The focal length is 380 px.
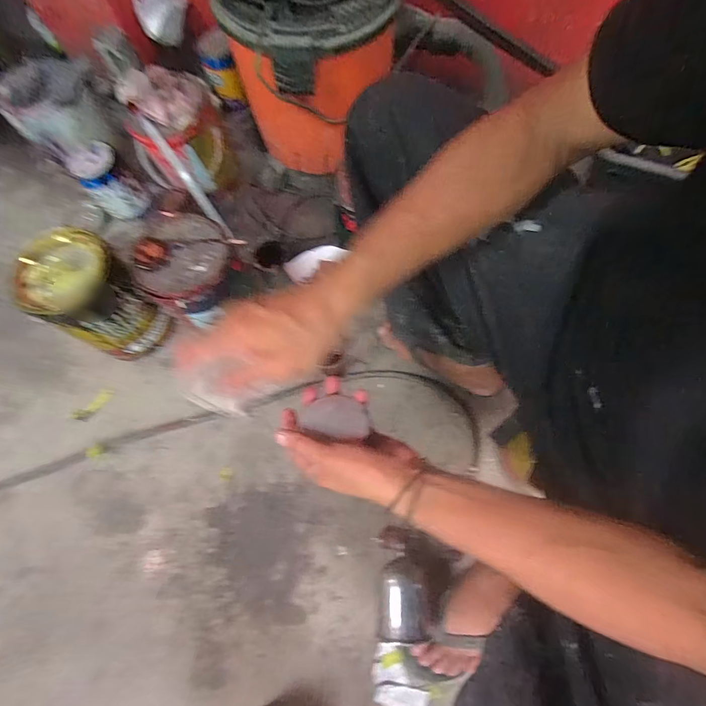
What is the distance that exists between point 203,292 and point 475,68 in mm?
687

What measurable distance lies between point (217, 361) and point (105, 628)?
61.2 cm

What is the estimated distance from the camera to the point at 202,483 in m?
0.717

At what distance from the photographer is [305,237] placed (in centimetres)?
91.2

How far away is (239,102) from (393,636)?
1.222 metres

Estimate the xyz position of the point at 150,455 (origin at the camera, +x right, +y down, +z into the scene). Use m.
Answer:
(-0.383, 0.196, 0.747)

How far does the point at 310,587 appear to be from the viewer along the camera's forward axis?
0.641m

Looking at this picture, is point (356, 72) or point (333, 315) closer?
point (333, 315)

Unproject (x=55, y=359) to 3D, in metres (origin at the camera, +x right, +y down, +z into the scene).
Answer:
(-0.619, 0.013, 0.831)

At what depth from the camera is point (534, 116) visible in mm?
294

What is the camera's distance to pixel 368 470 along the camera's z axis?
35.4 centimetres

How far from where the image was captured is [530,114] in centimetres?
29.6

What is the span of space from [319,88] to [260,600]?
878 mm

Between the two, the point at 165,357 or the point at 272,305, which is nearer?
the point at 272,305

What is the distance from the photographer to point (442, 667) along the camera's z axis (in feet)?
1.855

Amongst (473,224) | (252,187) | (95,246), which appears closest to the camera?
(473,224)

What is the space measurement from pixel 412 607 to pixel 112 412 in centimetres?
65.7

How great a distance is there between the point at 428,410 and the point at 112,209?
0.863 metres

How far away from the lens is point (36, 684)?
2.027 ft

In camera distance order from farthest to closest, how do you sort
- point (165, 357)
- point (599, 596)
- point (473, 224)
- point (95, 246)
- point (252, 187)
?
point (252, 187), point (165, 357), point (95, 246), point (473, 224), point (599, 596)

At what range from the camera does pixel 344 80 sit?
2.238 feet

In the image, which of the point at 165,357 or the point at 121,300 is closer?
the point at 121,300

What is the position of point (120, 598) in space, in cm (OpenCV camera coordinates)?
(-38.6, 40.9, 65.1)
